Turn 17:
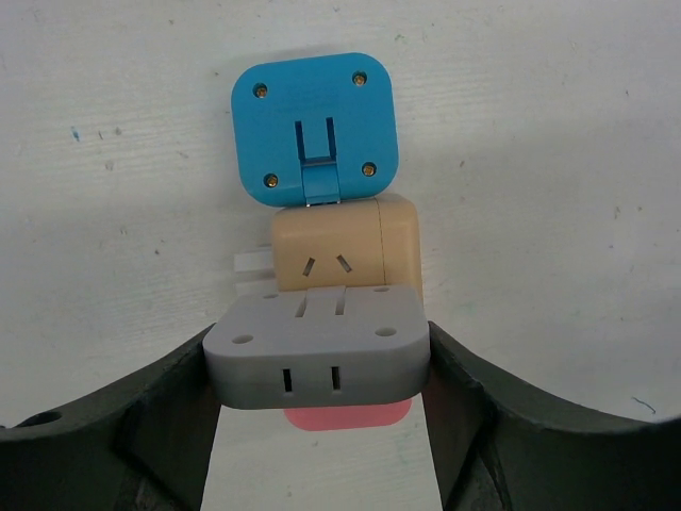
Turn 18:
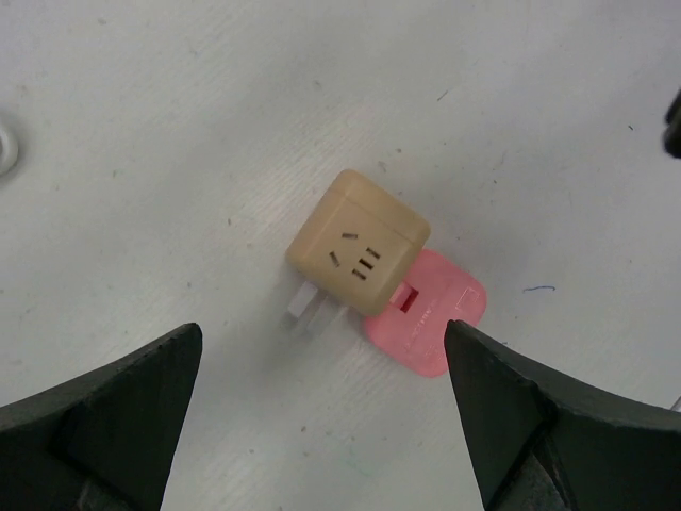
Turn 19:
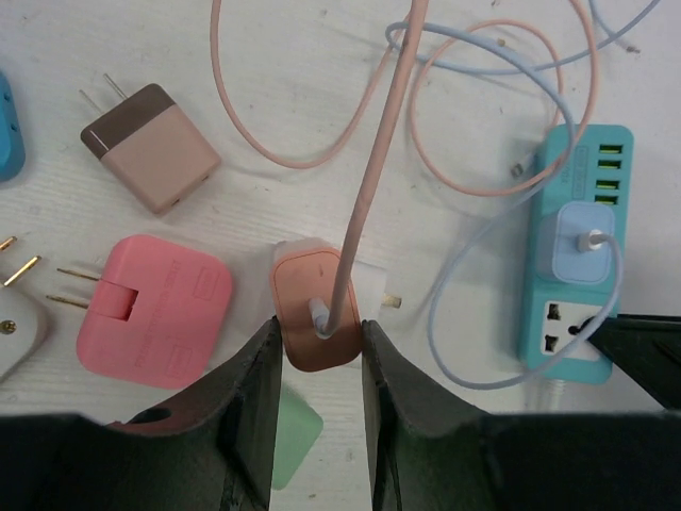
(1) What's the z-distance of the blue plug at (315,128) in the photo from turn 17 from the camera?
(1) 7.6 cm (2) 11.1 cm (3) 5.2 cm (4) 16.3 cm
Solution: (4)
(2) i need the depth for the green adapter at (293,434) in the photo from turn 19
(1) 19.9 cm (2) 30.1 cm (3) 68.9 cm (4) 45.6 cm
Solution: (1)
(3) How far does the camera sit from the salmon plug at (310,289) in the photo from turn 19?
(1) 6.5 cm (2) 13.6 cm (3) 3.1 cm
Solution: (2)
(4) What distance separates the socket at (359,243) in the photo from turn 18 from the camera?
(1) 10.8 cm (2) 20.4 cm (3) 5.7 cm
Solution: (2)
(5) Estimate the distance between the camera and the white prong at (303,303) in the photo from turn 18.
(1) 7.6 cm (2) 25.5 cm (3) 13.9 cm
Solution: (2)
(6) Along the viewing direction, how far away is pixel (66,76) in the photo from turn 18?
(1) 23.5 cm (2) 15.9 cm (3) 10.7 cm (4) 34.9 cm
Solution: (1)
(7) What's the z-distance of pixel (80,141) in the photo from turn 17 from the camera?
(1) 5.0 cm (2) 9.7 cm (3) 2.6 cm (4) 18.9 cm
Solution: (4)
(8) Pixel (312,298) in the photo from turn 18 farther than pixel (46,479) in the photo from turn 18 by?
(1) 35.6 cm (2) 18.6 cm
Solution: (2)
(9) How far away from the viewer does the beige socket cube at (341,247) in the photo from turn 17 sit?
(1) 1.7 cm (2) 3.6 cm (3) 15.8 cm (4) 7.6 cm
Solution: (3)
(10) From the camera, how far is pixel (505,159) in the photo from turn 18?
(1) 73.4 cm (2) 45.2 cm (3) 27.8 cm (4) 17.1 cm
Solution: (3)
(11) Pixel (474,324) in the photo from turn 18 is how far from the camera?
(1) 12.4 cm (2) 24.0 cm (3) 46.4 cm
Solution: (2)
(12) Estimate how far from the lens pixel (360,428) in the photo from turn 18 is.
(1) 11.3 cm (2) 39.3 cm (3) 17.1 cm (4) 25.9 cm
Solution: (4)
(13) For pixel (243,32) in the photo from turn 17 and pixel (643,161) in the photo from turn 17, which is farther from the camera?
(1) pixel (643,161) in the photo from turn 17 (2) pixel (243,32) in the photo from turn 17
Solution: (1)
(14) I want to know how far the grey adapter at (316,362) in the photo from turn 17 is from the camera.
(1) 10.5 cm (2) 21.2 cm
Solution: (1)
